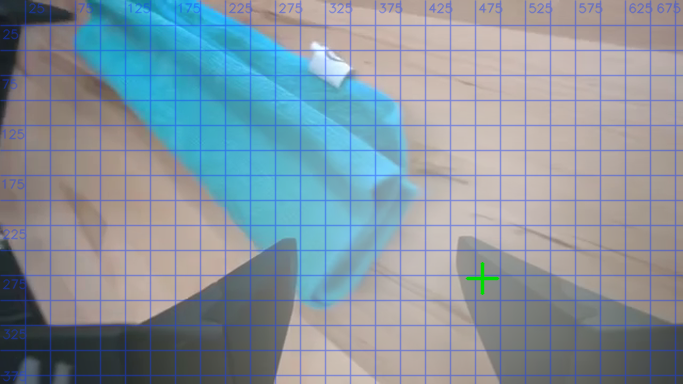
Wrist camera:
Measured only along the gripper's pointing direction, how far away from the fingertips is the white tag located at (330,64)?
Around 6.2 cm
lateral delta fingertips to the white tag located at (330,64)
1.7 cm left
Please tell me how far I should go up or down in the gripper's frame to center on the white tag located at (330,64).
5.6 cm up
